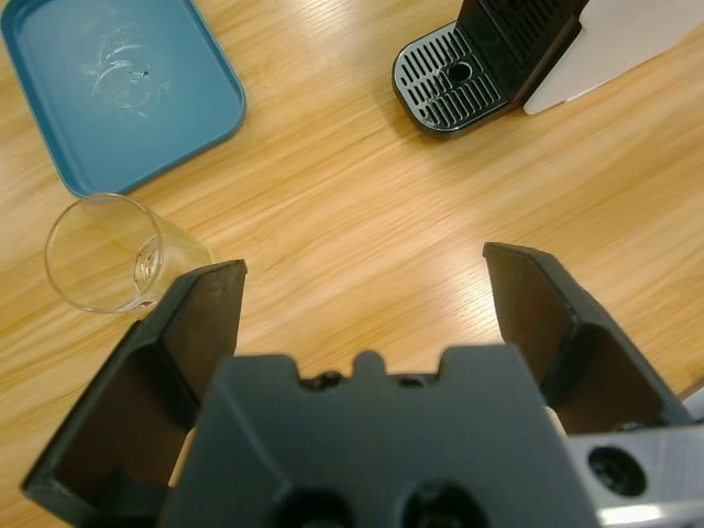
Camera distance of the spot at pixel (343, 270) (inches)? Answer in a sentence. That's 10.8 in.
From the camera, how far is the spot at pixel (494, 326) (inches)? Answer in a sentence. It's 10.7 in away.
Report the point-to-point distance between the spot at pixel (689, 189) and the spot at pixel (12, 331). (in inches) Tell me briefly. Roughly 23.7 in.
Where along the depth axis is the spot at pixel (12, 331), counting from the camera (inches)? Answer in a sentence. That's 10.5 in.
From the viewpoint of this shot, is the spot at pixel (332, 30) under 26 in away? yes
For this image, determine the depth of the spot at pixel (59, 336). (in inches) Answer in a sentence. It's roughly 10.5 in from the lens.
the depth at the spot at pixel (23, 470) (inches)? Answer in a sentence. I'd say 10.1 in.
